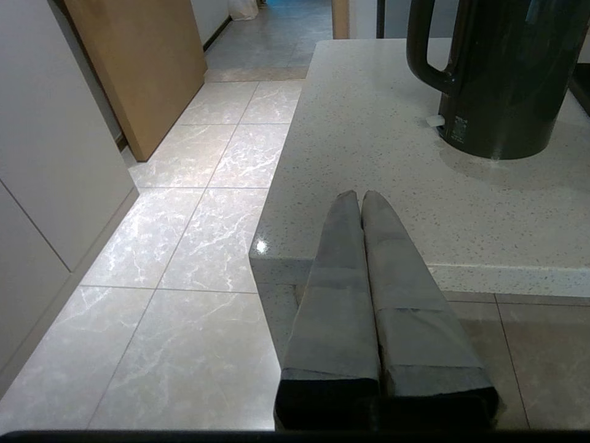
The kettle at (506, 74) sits thirty-three centimetres from the camera.
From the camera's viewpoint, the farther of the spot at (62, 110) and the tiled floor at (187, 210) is the tiled floor at (187, 210).
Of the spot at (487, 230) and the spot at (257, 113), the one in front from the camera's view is the spot at (487, 230).
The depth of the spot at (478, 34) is thirty-three centimetres.
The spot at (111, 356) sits one hundred eleven centimetres from the camera.
